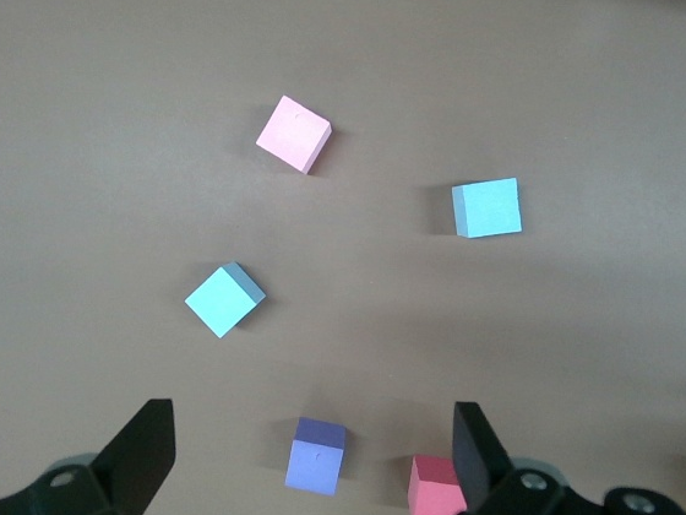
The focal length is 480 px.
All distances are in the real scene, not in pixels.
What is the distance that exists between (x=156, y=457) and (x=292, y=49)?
53.6 cm

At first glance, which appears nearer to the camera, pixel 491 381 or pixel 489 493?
pixel 489 493

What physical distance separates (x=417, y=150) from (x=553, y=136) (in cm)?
16.6

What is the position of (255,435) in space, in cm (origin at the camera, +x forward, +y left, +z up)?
(62.4, 11.5, -23.3)

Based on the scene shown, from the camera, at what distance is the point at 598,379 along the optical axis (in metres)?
0.602

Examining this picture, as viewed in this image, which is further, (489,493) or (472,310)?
(472,310)

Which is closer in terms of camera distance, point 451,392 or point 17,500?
point 17,500

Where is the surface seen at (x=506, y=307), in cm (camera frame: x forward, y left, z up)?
(59.6, -20.5, -6.2)

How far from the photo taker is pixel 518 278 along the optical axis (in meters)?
0.592

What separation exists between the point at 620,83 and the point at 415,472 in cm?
53.4

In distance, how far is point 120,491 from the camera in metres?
0.117

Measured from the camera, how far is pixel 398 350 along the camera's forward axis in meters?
0.606

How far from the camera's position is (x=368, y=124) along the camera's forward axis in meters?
0.580

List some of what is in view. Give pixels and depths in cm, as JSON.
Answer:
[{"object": "purple cube", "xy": [317, 456], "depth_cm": 56.2}, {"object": "red block", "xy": [437, 493], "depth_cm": 55.9}]

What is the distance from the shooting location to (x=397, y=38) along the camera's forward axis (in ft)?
1.867

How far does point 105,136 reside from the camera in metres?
0.591

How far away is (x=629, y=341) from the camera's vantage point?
596 millimetres

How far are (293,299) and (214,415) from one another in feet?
0.609
